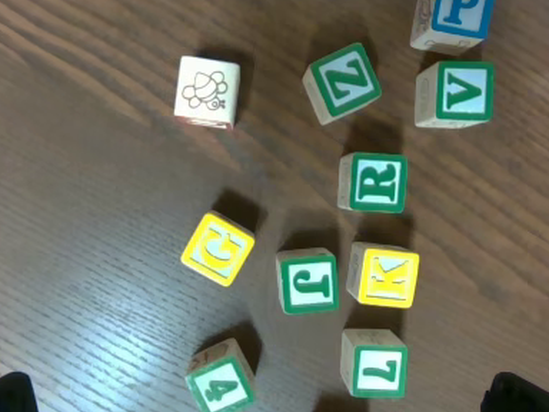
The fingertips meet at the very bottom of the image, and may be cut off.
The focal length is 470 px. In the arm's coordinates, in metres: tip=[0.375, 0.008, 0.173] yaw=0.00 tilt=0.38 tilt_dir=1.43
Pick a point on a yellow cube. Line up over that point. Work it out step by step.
Yellow cube: at (219, 248)
Going straight down, the gripper lands at: (238, 277)
Error right in the picture ≈ -0.011 m
Error up in the picture ≈ 0.015 m
Picture right, in the arm's axes = (cos(yaw), sin(yaw)) = (cos(0.00), sin(0.00)) = (1.000, 0.000)
Picture up, in the arm's axes = (-sin(yaw), cos(yaw)) = (0.000, 1.000)
Move = error right · picture right + error up · picture up = -0.011 · (1.000, 0.000) + 0.015 · (0.000, 1.000) = (-0.011, 0.015) m
New position = tip + move = (0.375, 0.008) + (-0.011, 0.015) = (0.364, 0.023) m
Distance to move = √((-0.011)² + 0.015²) = 0.019 m
Lined up already (within 0.02 m)? 0.019 < 0.02, so yes
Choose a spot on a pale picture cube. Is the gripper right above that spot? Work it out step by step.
Pale picture cube: at (210, 77)
Going straight down, the gripper lands at: (238, 277)
Error right in the picture ≈ -0.016 m
Error up in the picture ≈ 0.102 m
Picture right, in the arm's axes = (cos(yaw), sin(yaw)) = (cos(0.00), sin(0.00)) = (1.000, 0.000)
Picture up, in the arm's axes = (-sin(yaw), cos(yaw)) = (0.000, 1.000)
Move = error right · picture right + error up · picture up = -0.016 · (1.000, 0.000) + 0.102 · (0.000, 1.000) = (-0.016, 0.102) m
New position = tip + move = (0.375, 0.008) + (-0.016, 0.102) = (0.359, 0.110) m
Distance to move = √((-0.016)² + 0.102²) = 0.103 m
Lined up (within 0.02 m)? 0.103 ≥ 0.02, so no
